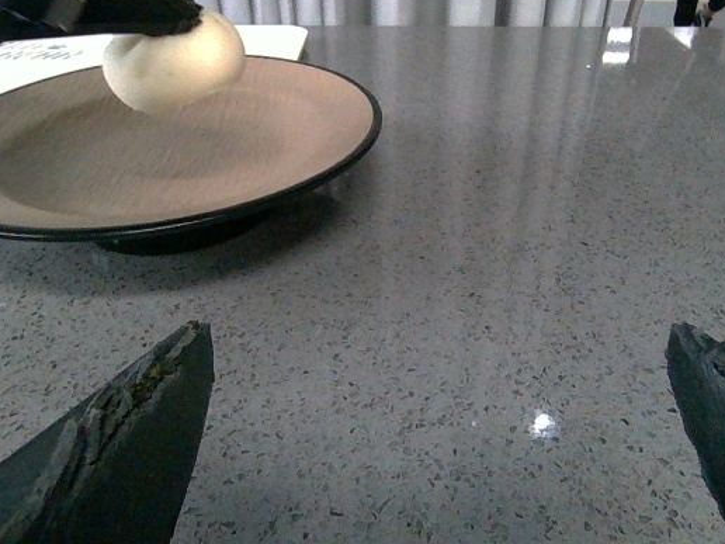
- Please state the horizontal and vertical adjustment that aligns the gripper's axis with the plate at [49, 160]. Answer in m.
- It's 0.187 m left and 0.055 m down in the gripper's frame.
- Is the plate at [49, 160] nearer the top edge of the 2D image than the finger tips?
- Yes.
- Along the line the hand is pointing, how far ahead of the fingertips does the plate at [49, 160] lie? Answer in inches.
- Around 7.7 in to go.
